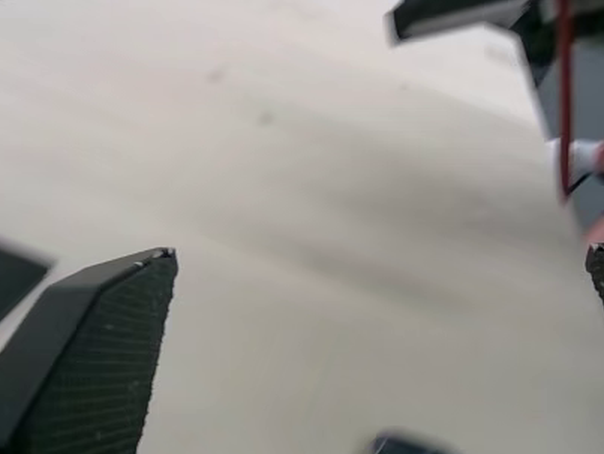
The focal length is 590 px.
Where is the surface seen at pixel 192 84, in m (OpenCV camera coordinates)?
(-0.074, -0.096, 0.398)

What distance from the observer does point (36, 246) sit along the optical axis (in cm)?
24.5

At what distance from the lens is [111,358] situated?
7.6 cm

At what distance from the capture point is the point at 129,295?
83 millimetres

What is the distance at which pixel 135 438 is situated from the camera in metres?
0.08

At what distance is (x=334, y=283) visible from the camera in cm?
27.6

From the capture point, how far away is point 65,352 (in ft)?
0.22

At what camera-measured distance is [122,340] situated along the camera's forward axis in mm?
80

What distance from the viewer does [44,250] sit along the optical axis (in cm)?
24.4

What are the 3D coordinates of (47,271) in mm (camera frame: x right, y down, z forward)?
(-100, 18, 236)

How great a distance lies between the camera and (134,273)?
0.09 metres
